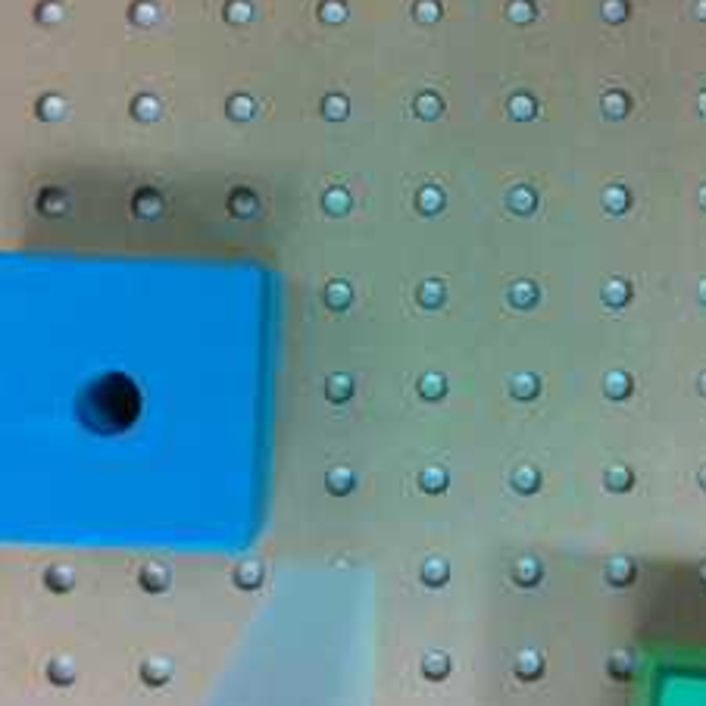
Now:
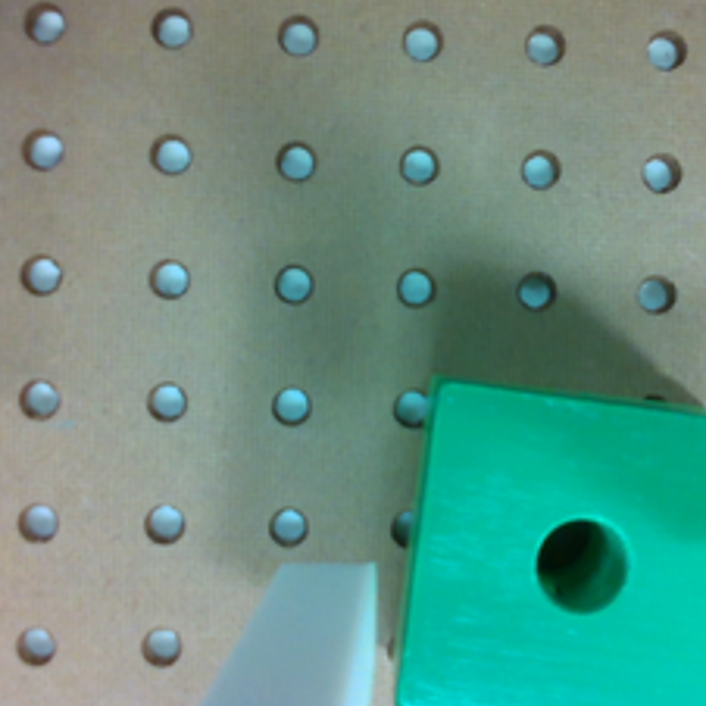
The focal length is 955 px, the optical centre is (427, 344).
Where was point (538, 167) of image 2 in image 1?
out of view
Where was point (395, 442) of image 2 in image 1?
[609, 691]
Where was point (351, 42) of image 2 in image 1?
[564, 390]
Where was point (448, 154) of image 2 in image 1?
[641, 470]
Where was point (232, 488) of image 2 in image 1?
out of view
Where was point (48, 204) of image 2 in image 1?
[345, 522]
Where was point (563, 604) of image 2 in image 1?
on the gripper
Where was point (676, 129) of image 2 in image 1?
out of view
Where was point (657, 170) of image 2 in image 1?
out of view
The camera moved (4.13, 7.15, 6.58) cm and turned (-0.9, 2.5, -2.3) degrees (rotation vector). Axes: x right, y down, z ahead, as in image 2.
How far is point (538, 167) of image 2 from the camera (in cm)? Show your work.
In image 1: out of view, so can't triangulate
Depth by eye ≈ 20.2 cm
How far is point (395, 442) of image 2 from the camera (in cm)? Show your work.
In image 1: (609, 691)
Lens distortion: small
With the camera's turn undone = (609, 691) rotated by (0.9, -2.5, 2.3) degrees = (552, 678)
Shift in y = 678 - 442 = 236 px
Pixels from centre = 678 - 344 = 334 px
Depth = (focal length · move down - pixels from centre · move ahead) / shift = (955 · 7.15 - 334 · 6.58) / 236 = (6828.25 - 2197.72) / 236 = 4630.53 / 236 = 19.6 cm
